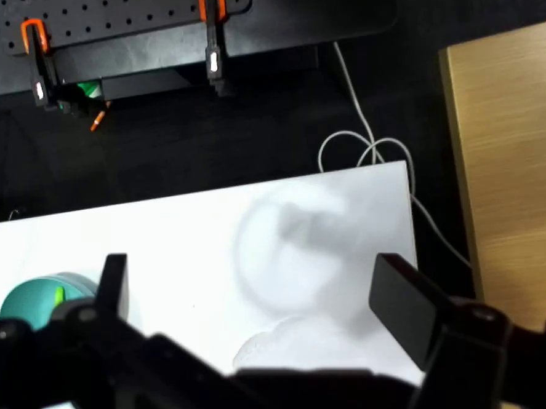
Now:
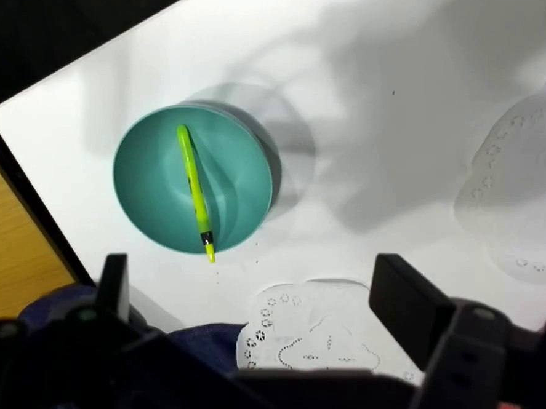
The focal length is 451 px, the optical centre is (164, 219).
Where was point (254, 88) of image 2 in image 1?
hidden
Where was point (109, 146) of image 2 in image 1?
[6, 284]
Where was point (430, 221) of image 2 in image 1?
hidden
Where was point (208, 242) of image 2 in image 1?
hidden
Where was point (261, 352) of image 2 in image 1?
out of view
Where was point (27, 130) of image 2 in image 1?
out of view
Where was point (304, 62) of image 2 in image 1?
[145, 271]
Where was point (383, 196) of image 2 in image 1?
hidden
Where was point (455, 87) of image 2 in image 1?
[229, 314]
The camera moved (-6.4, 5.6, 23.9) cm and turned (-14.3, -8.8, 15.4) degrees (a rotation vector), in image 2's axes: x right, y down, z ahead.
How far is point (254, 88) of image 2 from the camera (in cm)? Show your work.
Match in image 1: hidden, so can't triangulate
Depth ~ 47.7 cm
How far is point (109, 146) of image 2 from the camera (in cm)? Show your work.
Match in image 1: (6, 284)
Lens distortion: small
With the camera's turn undone = (6, 284) rotated by (14.3, 8.8, -15.4) degrees = (88, 200)
Shift in y = 200 - 146 = 54 px
Pixels from centre = 200 - 219 = -19 px
Depth = (focal length * move down - pixels from centre * move ahead) / shift = (451 * 5.6 - (-19) * 23.9) / 54 = (2525.6 - (-454.1)) / 54 = 2979.7 / 54 = 55.2 cm
